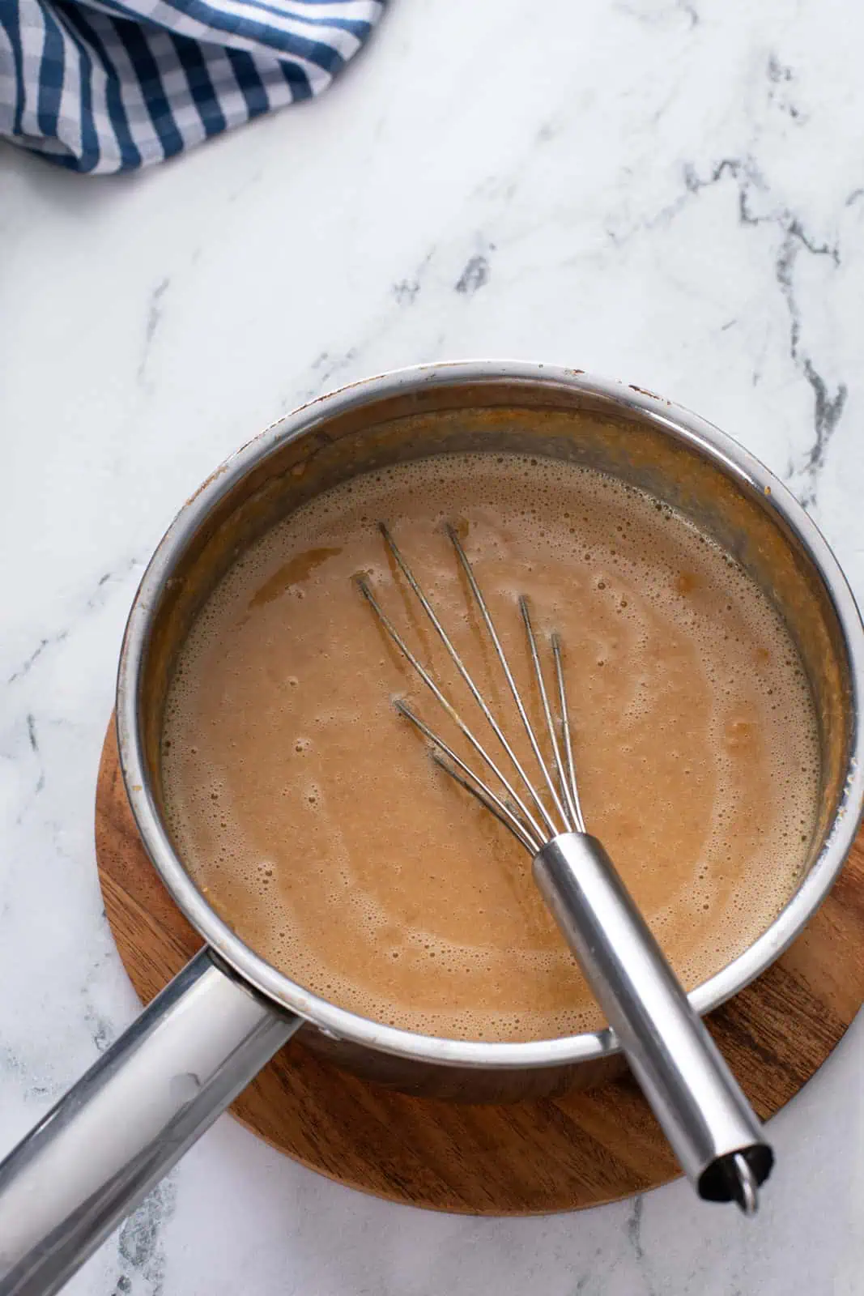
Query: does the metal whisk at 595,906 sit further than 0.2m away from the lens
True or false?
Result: True
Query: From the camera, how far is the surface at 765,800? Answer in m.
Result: ~0.622m
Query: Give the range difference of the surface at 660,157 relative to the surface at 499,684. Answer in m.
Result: ~0.099m
